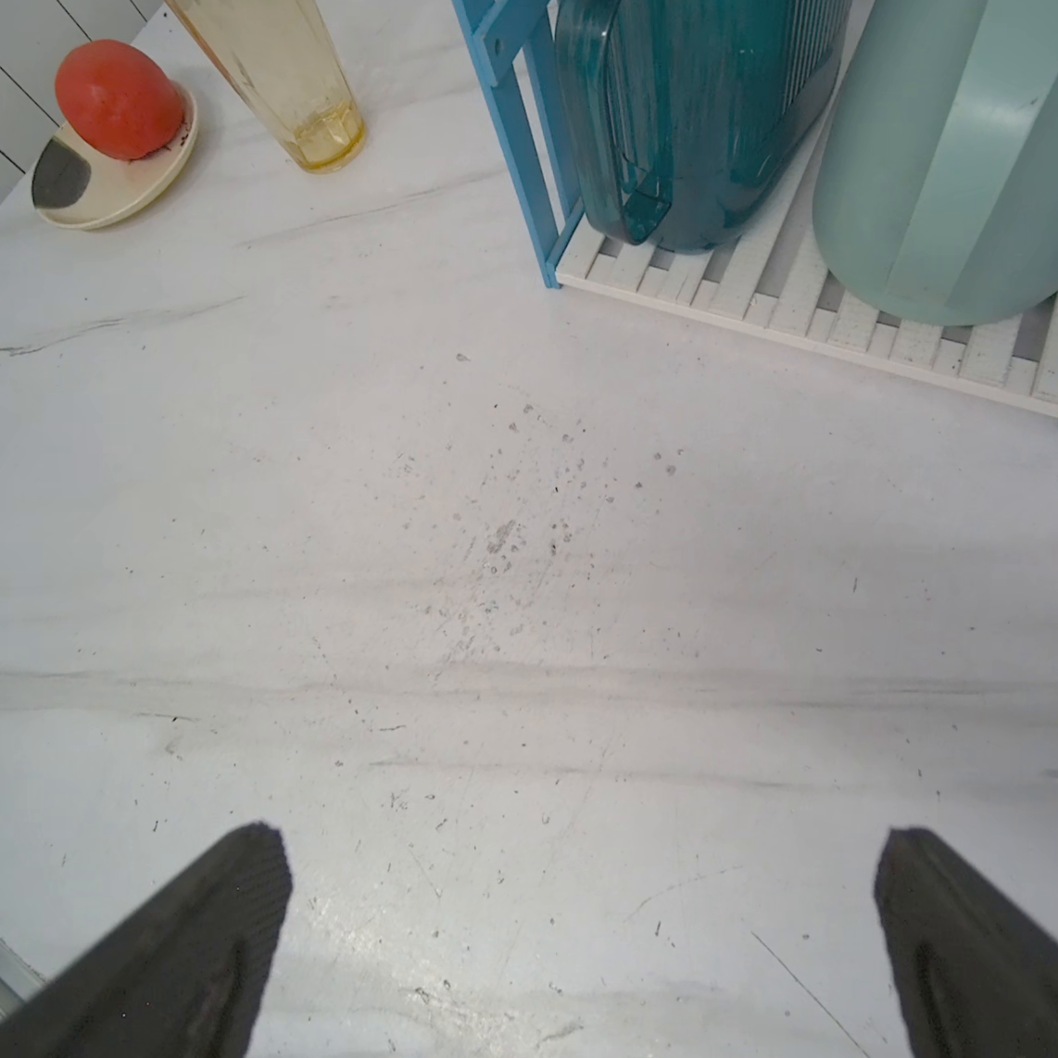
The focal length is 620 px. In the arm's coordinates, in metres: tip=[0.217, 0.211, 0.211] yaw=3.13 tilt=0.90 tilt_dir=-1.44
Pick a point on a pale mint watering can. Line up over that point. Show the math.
Pale mint watering can: pixel (1024, 58)
Going straight down, the gripper lands at: (671, 828)
Offset right in the image ≈ 0.120 m
Offset up in the image ≈ 0.193 m
Image right, in the arm's axes = (cos(yaw), sin(yaw)) = (cos(3.13), sin(3.13)) = (-1.000, 0.012)
Image up, in the arm's axes = (-sin(yaw), cos(yaw)) = (-0.012, -1.000)
Move = offset right × image right + offset up × image up = 0.120 × (-1.000, 0.012) + 0.193 × (-0.012, -1.000) = (-0.122, -0.192) m
Target = tip + move = (0.217, 0.211) + (-0.122, -0.192) = (0.095, 0.019) m
Distance to move = √((-0.122)² + (-0.192)²) = 0.227 m
Lined up to begin with (within 0.02 m)? 0.227 ≥ 0.02, so no
